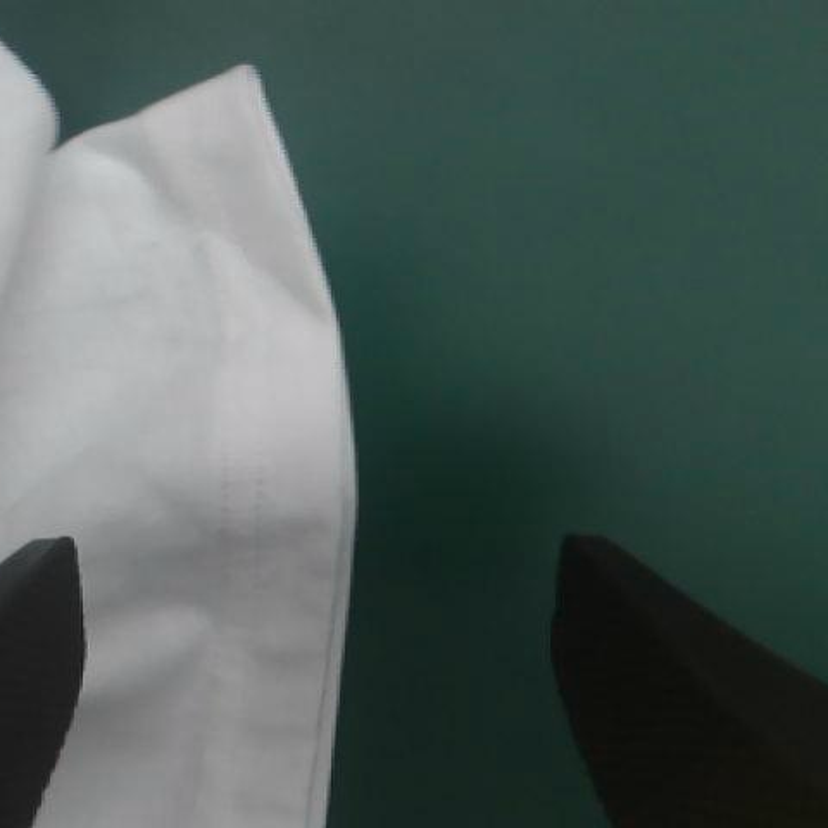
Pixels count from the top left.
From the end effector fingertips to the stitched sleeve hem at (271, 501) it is 42 millimetres.
